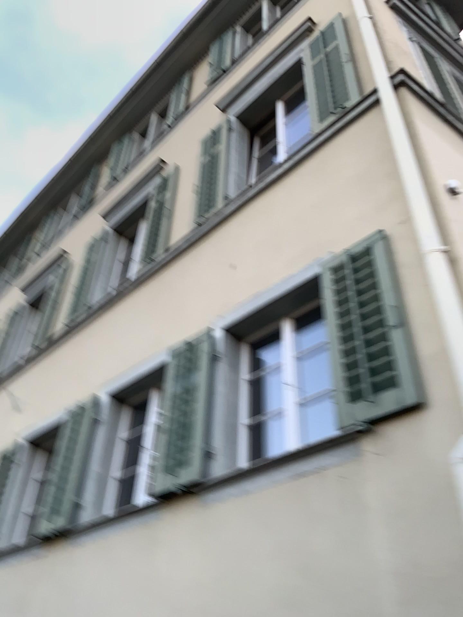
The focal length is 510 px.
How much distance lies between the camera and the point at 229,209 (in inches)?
191

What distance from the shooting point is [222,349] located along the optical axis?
3826mm

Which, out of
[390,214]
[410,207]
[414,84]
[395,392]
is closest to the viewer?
[395,392]

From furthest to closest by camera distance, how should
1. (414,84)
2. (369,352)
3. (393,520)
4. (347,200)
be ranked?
1. (414,84)
2. (347,200)
3. (369,352)
4. (393,520)

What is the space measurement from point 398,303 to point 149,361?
253cm

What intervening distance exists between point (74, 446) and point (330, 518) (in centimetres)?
291

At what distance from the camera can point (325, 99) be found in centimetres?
469

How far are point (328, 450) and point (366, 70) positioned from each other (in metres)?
2.98

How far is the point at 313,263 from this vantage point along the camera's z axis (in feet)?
11.8

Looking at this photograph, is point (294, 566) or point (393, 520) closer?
point (393, 520)

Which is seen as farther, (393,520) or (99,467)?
(99,467)

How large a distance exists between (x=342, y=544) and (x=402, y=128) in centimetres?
264

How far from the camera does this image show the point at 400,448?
2379mm

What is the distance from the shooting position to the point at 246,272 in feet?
13.8

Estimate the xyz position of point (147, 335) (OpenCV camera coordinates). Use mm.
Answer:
(-805, 316, 4965)

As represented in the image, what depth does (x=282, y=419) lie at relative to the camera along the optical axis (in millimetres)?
3385

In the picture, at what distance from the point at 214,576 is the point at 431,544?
1314 mm

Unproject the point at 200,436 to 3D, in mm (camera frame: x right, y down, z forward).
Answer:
(-204, 900, 3455)

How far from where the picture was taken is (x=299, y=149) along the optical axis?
14.9 feet

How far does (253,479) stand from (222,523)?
328mm

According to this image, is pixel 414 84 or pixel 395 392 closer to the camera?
pixel 395 392

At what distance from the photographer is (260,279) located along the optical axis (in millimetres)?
4000

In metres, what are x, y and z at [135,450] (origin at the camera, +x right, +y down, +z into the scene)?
(-0.83, 1.29, 4.48)
